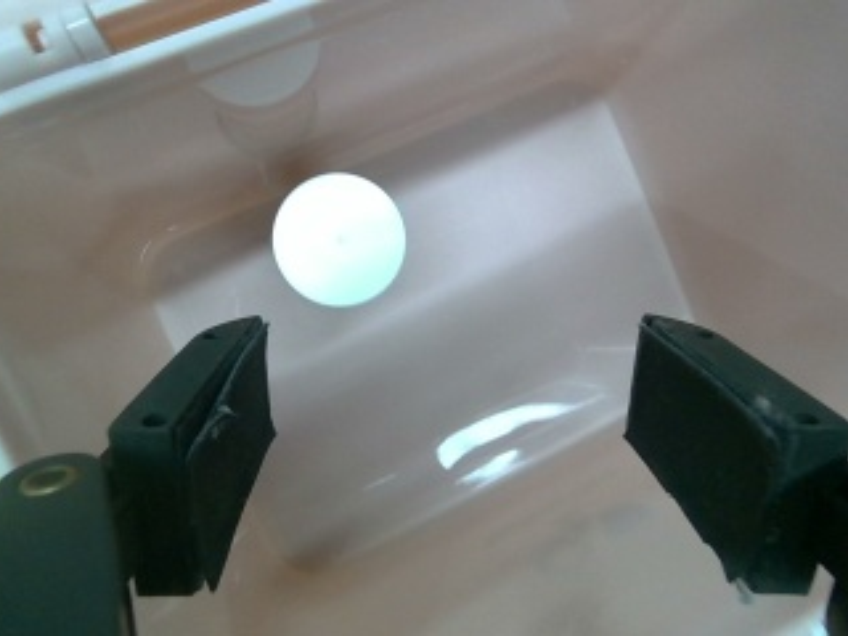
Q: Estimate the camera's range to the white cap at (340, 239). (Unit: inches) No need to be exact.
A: 7 inches
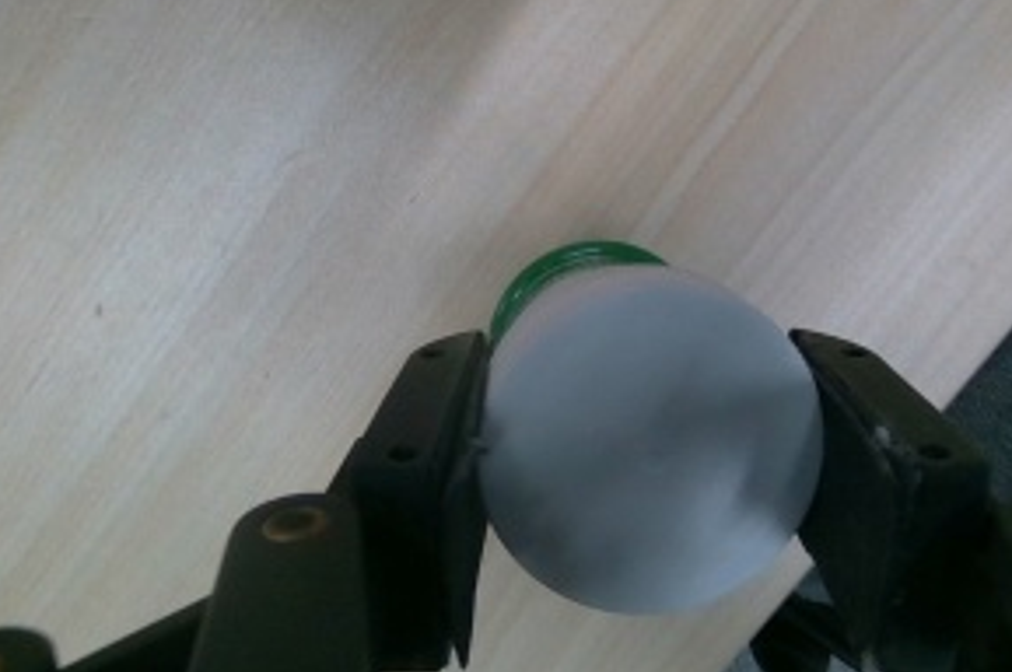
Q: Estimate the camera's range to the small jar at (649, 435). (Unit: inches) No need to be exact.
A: 3 inches
